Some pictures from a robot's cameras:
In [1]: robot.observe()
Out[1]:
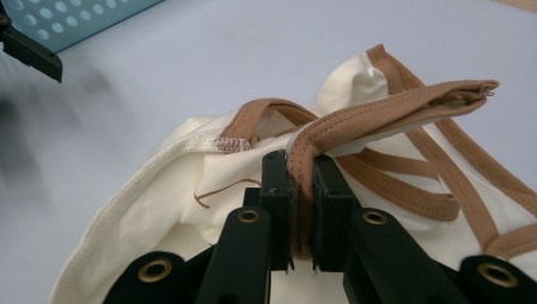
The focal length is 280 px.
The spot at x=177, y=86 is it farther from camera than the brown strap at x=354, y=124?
yes
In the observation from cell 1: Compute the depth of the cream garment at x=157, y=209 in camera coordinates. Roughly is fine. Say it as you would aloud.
one hundred thirty-two millimetres
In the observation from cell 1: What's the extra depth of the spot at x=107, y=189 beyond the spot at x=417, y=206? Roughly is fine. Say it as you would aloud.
forty-one millimetres
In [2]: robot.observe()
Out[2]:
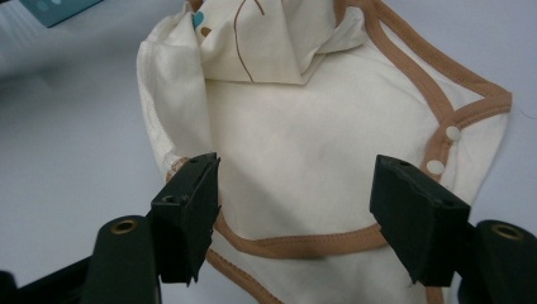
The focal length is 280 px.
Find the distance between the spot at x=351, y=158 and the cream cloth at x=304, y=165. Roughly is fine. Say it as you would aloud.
twenty-nine millimetres
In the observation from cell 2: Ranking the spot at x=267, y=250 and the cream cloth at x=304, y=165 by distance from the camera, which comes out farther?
the cream cloth at x=304, y=165
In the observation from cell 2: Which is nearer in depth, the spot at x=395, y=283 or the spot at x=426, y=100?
the spot at x=395, y=283
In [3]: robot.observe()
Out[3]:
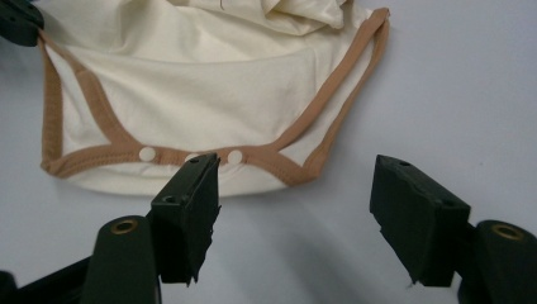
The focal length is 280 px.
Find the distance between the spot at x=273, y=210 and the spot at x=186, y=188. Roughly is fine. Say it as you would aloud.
eighty millimetres
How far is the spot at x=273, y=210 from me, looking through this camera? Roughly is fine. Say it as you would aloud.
one hundred forty-six millimetres
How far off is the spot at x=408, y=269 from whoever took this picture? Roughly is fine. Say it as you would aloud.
seventy-seven millimetres
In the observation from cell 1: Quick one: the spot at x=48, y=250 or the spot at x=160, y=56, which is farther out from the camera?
the spot at x=160, y=56
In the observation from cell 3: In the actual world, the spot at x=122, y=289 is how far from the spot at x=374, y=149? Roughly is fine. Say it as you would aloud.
one hundred forty-one millimetres
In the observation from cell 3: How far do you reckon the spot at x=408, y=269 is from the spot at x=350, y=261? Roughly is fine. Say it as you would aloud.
fifty-five millimetres
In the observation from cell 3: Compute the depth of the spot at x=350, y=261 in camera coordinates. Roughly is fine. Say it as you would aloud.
one hundred twenty-nine millimetres
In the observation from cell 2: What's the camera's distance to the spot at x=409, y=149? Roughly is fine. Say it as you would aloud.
one hundred sixty-six millimetres
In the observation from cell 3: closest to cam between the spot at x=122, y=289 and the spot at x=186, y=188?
the spot at x=122, y=289
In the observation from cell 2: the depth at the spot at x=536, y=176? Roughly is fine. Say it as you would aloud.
one hundred forty-five millimetres
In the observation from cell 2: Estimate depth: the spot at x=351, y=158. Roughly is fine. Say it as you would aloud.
one hundred sixty-eight millimetres
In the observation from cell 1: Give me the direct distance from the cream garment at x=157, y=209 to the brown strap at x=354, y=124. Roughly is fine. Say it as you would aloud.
ninety-eight millimetres
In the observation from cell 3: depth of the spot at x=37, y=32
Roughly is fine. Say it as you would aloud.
one hundred ninety-six millimetres
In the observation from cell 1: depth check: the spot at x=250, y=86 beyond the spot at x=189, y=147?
yes
